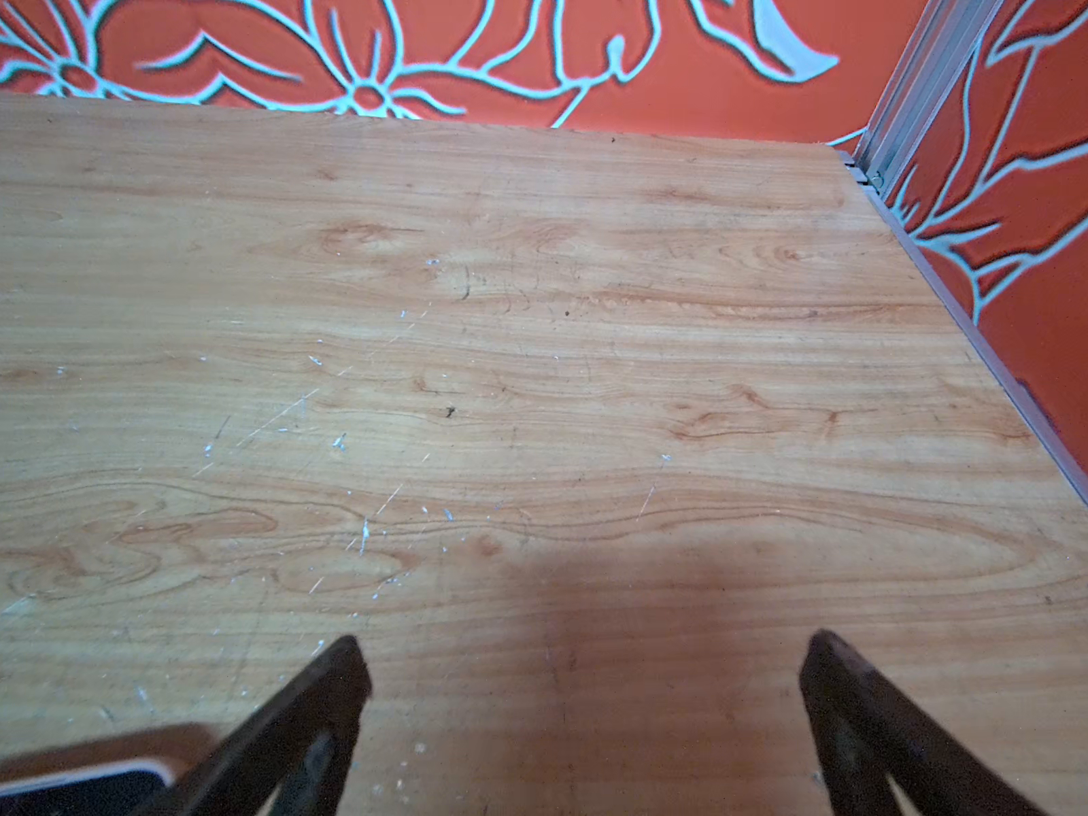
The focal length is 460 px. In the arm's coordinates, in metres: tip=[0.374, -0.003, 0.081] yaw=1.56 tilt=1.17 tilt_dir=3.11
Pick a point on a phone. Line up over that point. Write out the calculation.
Phone: at (105, 789)
Where the gripper would land: (571, 710)
Offset right in the image ≈ -0.127 m
Offset up in the image ≈ -0.017 m
Image right, in the arm's axes = (cos(yaw), sin(yaw)) = (cos(1.56), sin(1.56)) = (0.011, 1.000)
Image up, in the arm's axes = (-sin(yaw), cos(yaw)) = (-1.000, 0.011)
Move = offset right × image right + offset up × image up = -0.127 × (0.011, 1.000) + (-0.017) × (-1.000, 0.011) = (0.016, -0.127) m
New position = tip + move = (0.374, -0.003) + (0.016, -0.127) = (0.390, -0.130) m
Length of the move = √(0.016² + (-0.127)²) = 0.128 m
Lined up before the move (within 0.02 m)? 0.128 ≥ 0.02, so no
